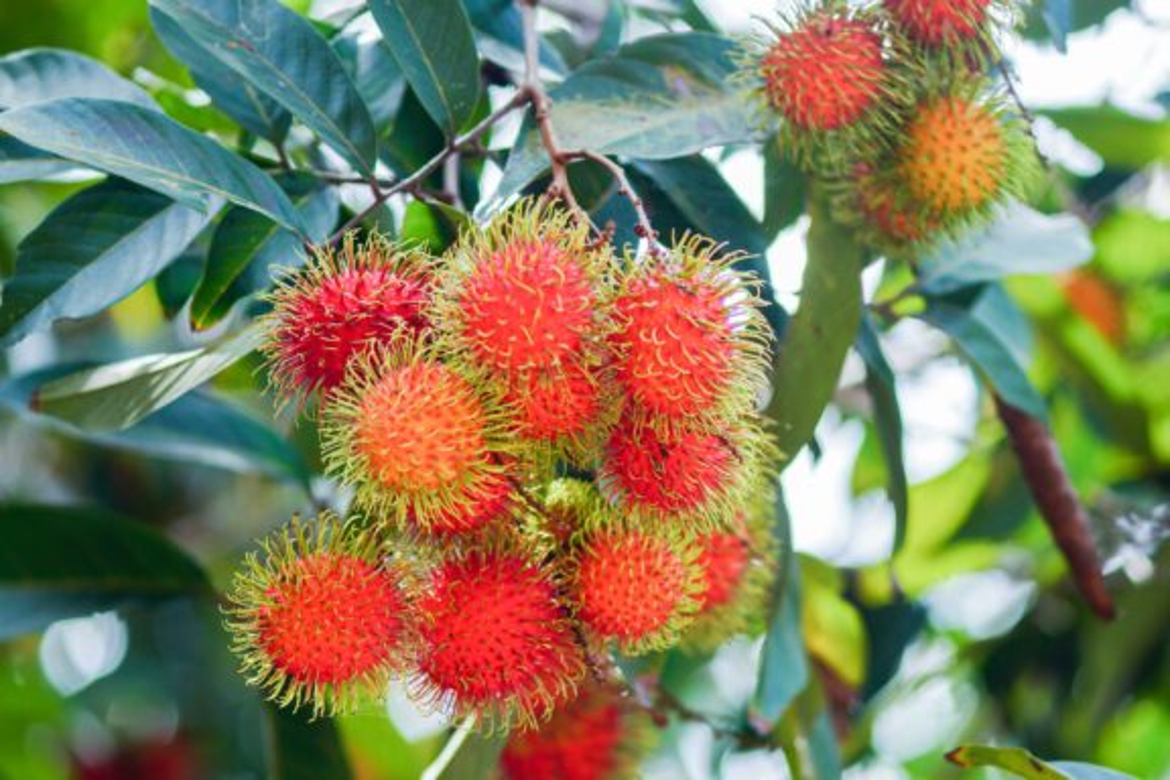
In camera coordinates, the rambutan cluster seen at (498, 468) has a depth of 61.2 centimetres.
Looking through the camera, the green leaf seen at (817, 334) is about 71.9 centimetres away.
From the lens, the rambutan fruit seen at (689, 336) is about 60.6 centimetres away.
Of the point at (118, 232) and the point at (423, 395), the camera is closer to the point at (423, 395).
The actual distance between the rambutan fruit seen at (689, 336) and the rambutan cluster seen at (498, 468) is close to 6.5 centimetres.
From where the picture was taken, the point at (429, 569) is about 64.2 centimetres away.
